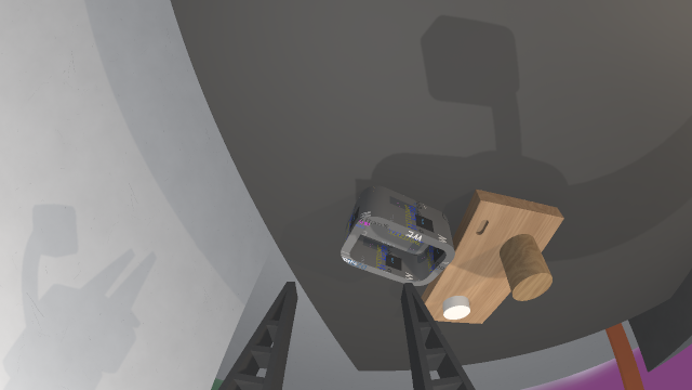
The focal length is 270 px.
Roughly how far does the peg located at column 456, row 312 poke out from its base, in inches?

0.5

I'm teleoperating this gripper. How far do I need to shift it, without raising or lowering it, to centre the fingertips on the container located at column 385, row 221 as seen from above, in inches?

2.6

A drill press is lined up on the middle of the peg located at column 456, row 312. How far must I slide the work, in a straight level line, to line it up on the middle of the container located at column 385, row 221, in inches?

4.4

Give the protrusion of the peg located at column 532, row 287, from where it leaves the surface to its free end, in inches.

1.6

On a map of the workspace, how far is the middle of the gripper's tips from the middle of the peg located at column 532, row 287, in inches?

5.8

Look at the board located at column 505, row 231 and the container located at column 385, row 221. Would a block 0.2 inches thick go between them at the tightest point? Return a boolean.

true

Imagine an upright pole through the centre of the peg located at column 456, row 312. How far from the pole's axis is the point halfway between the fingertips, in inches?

7.0

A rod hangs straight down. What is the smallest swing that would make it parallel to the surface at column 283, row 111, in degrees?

90

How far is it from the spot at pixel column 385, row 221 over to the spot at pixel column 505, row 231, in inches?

4.0

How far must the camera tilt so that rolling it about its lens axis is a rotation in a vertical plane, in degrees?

54

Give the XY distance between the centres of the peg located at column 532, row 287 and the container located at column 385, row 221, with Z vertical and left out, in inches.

4.2

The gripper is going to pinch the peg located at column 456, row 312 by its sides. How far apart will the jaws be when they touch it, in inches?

1.1

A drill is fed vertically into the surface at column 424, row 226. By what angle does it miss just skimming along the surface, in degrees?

0

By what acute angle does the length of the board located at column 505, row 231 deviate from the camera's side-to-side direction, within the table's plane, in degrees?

83

